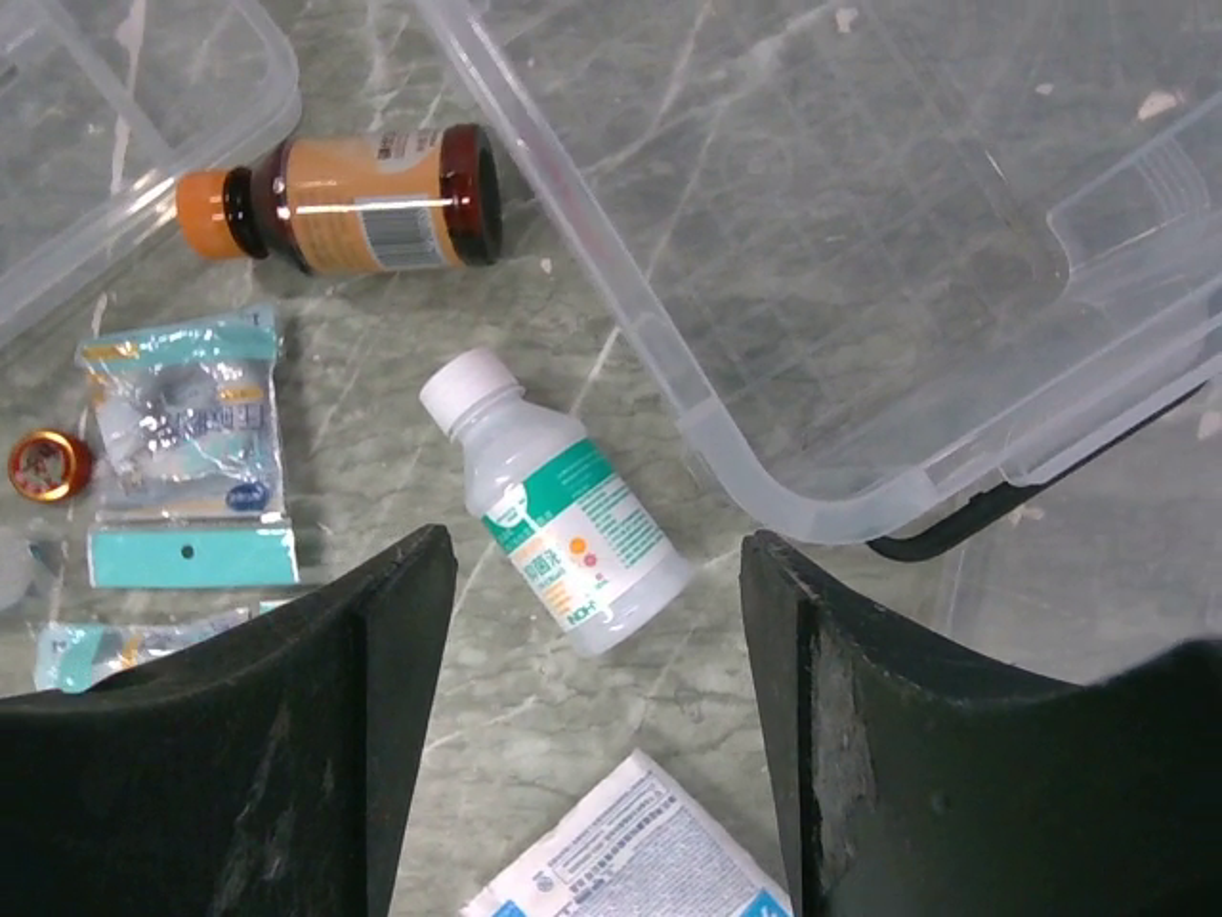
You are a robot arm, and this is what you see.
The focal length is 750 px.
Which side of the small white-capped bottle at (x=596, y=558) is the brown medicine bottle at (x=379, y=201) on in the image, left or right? left
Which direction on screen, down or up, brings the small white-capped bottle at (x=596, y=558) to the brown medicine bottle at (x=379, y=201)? up
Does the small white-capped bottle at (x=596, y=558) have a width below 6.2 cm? yes
